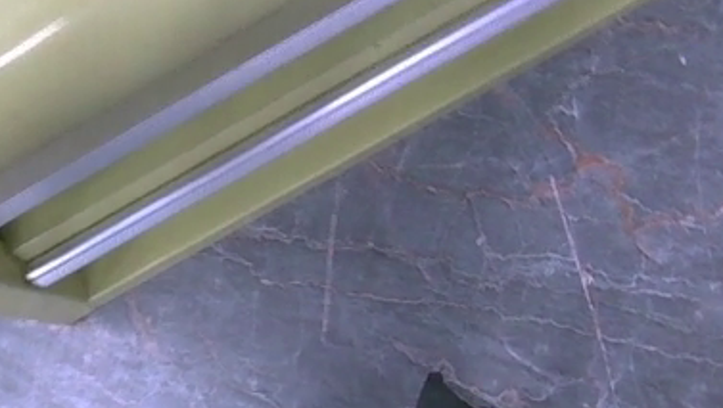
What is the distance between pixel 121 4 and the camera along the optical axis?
0.116 m

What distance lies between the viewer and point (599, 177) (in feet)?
0.978

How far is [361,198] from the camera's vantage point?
295mm

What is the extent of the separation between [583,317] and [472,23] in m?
0.113

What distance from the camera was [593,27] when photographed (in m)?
0.295

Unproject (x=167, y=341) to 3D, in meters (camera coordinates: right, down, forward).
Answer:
(-0.068, 0.048, 0.284)

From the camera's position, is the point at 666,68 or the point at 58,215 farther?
the point at 666,68

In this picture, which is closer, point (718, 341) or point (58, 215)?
point (58, 215)

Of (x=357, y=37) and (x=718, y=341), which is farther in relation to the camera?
(x=718, y=341)

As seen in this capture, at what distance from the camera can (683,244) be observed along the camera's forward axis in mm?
295

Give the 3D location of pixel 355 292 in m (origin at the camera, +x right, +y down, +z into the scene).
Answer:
(-0.003, 0.031, 0.289)

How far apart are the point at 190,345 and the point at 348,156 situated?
0.085 m

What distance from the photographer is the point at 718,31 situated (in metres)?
0.308

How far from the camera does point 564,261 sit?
293mm

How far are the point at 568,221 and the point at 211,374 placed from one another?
0.131 m

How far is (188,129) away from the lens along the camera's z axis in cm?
21.0

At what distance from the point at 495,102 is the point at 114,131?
0.186 metres

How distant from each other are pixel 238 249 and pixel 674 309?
0.475ft

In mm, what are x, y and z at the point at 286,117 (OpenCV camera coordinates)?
(-20, -22, 222)

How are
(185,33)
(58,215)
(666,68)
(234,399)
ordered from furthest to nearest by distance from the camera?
(666,68), (234,399), (58,215), (185,33)

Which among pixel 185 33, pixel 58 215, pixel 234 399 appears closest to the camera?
pixel 185 33

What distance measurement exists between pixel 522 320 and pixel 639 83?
8.8 centimetres

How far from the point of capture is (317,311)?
288 mm
